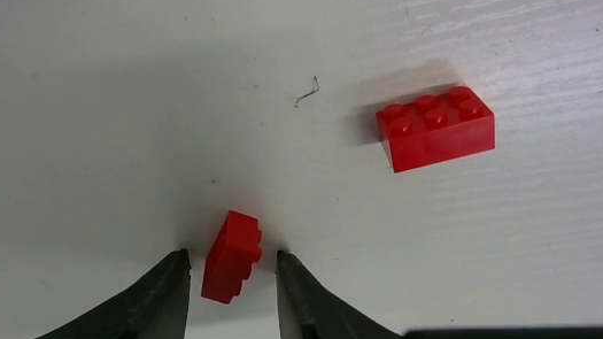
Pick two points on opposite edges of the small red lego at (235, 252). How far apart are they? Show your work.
True size ≈ 2.8 cm
Edges: (213, 299), (252, 217)
Apparent size = √((252 − 213)² + (299 − 217)²) = 91 px
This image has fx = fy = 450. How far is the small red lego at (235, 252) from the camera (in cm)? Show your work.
Distance = focal length × true size ÷ apparent size = 450 × 2.8 ÷ 91 = 13.8 cm
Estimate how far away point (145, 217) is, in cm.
14.0
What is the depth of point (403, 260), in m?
0.148
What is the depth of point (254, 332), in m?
0.173
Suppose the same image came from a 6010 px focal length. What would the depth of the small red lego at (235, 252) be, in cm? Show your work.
Distance = focal length × true size ÷ apparent size = 6010 × 2.8 ÷ 91 = 184.9 cm
